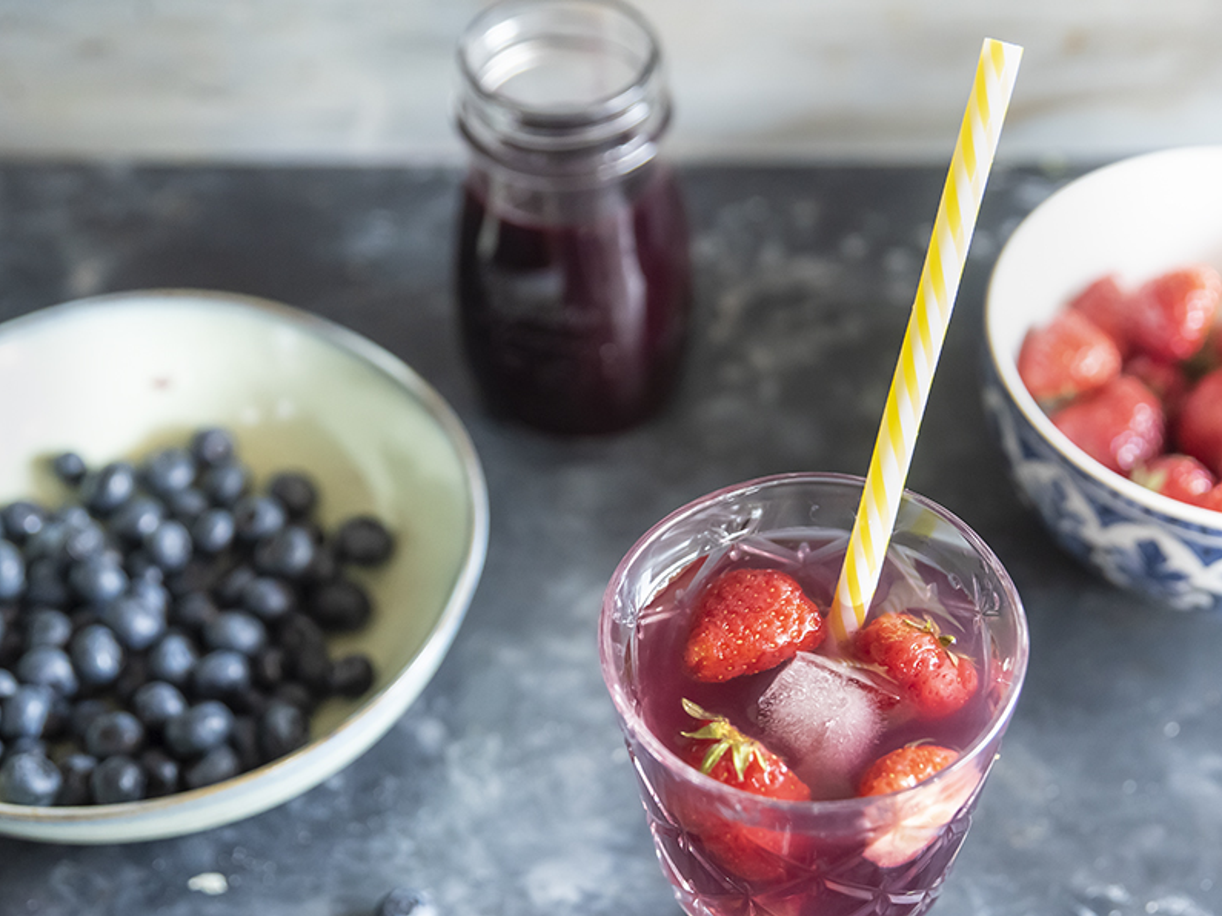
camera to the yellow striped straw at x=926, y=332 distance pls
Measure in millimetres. 405 mm
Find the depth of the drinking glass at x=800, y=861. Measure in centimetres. 41.4 cm
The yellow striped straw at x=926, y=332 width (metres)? 0.007 m
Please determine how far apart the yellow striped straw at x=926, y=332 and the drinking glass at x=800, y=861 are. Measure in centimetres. 10.3 cm
